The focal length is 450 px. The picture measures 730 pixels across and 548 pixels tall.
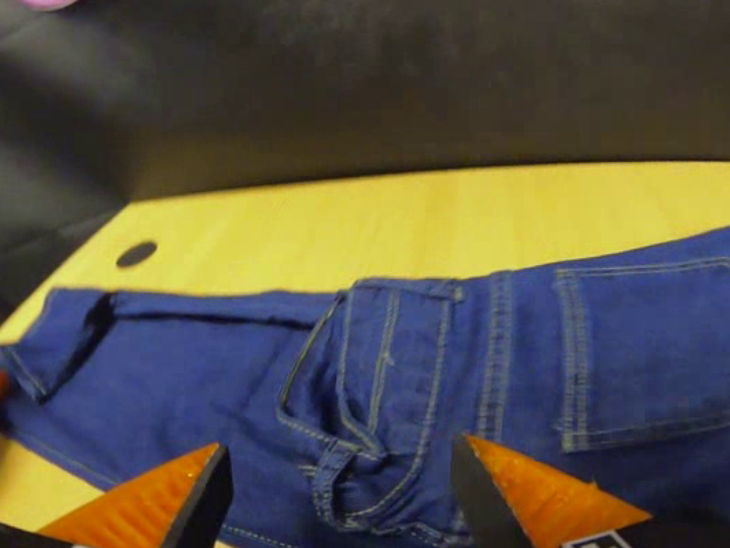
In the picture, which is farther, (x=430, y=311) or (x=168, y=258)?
(x=168, y=258)

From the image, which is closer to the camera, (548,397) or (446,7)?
(548,397)

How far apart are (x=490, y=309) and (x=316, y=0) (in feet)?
1.029

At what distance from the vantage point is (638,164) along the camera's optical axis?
38.2 centimetres

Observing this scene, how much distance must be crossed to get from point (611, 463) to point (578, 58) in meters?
0.354

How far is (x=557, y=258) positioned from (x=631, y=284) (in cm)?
8.8

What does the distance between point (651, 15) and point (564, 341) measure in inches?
13.31

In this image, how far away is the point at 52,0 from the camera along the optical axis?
264 millimetres

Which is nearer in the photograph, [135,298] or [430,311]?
[430,311]

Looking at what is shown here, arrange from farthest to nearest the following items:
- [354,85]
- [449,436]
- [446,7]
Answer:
[354,85] > [446,7] > [449,436]

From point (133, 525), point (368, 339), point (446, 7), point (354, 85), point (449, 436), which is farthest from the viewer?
point (354, 85)

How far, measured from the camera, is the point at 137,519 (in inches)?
3.34

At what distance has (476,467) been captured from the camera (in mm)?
125

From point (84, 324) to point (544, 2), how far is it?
47.4 centimetres

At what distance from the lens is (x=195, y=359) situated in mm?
258

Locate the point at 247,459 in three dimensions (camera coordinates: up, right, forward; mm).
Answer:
(-100, -54, 186)

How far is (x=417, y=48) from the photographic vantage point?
0.332 meters

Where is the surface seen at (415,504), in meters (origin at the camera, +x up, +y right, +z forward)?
(-0.103, 0.021, 0.151)

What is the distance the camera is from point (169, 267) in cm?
40.0

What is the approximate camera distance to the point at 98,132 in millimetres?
398

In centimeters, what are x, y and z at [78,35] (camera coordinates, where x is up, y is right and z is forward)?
(27.0, -28.0, 30.5)

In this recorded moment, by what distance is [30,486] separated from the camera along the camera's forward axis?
0.598ft

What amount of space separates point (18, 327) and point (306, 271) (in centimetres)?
36.8
